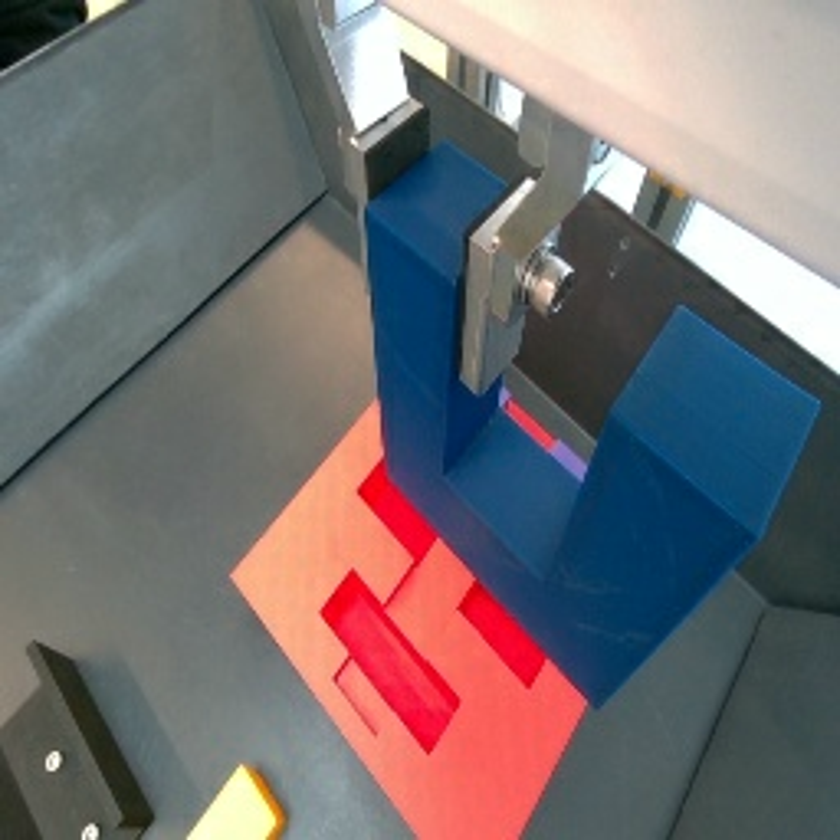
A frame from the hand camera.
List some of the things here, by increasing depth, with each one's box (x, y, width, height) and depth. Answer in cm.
black metal bracket: [0, 643, 151, 197], 36.4 cm
red board with cutouts: [233, 407, 351, 433], 37.9 cm

